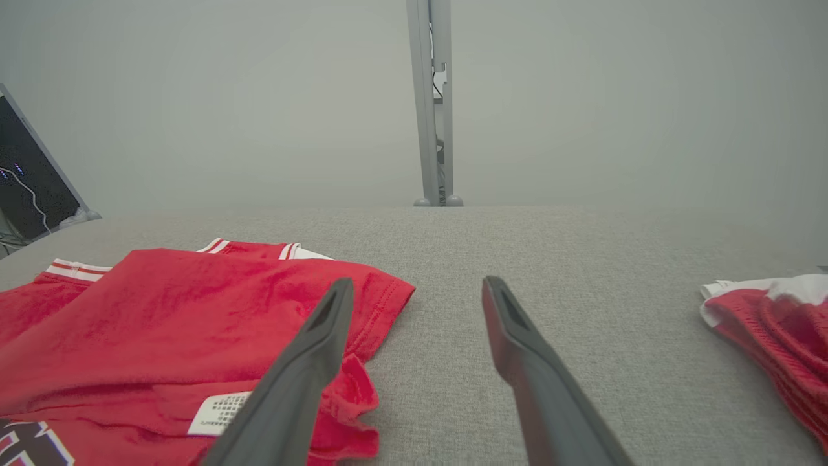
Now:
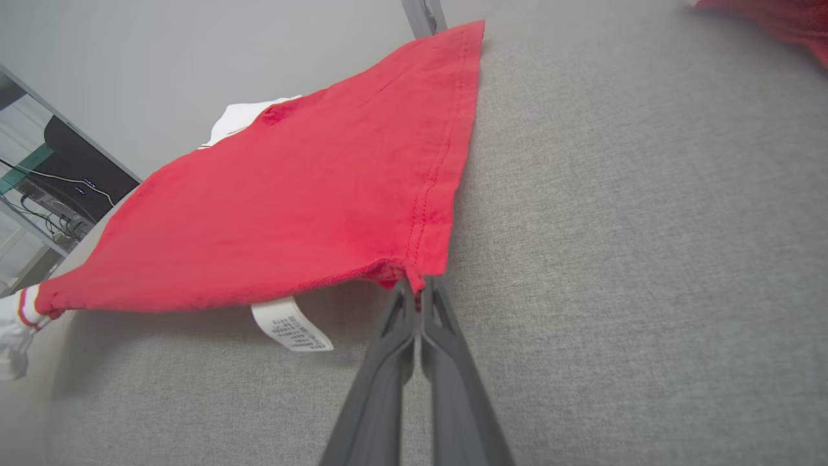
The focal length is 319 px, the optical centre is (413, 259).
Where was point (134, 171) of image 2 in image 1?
[73, 173]
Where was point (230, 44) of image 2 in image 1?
[237, 99]
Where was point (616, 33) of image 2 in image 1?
[640, 298]
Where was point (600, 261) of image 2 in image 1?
out of view
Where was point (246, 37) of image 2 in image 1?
[257, 99]
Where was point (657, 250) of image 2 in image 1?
out of view
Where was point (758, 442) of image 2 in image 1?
out of view
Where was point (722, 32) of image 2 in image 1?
[745, 353]
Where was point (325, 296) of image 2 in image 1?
out of view
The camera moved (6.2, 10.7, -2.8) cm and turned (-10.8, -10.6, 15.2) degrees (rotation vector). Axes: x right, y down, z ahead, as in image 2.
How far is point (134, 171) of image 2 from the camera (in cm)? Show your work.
Same point in image 1: (73, 173)
Lens distortion: too large to triangulate
Estimated depth: about 96.5 cm
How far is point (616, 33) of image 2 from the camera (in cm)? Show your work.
Same point in image 1: (640, 298)
Lens distortion: too large to triangulate
Estimated depth: about 23.5 cm
